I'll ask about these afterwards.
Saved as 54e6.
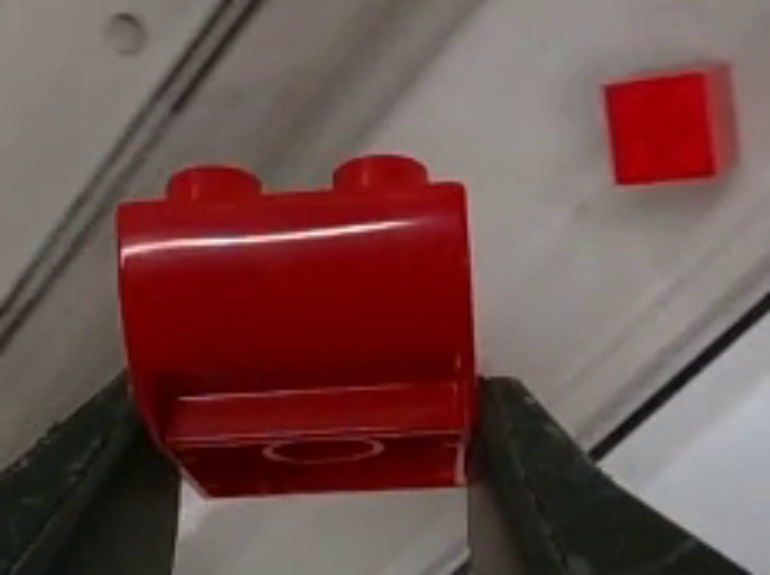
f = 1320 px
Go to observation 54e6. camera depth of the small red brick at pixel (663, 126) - 0.197 metres
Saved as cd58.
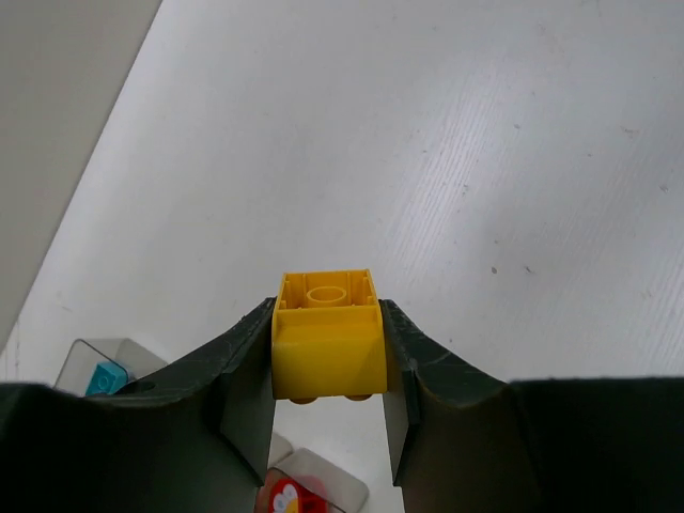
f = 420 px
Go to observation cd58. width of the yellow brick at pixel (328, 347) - 0.030 metres
